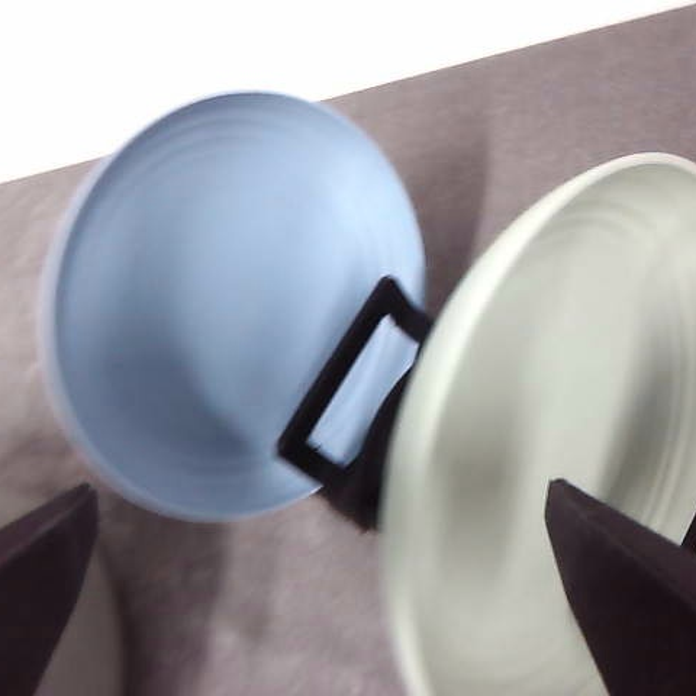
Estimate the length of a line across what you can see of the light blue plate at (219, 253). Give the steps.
Actual size: about 19.9 cm
Opposite edges: (116, 490), (327, 108)
Size in the image = sqrt((327 - 116)^2 + (490 - 108)^2) = 436 px
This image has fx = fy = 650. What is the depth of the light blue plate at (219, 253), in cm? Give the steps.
Depth = focal length * actual size / size in the image = 650 * 19.9 / 436 = 29.7 cm
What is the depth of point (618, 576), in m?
0.091
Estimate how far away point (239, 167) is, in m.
0.312
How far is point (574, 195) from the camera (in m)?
0.179
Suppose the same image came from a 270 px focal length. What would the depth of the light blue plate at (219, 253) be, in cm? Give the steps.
Depth = focal length * actual size / size in the image = 270 * 19.9 / 436 = 12.3 cm
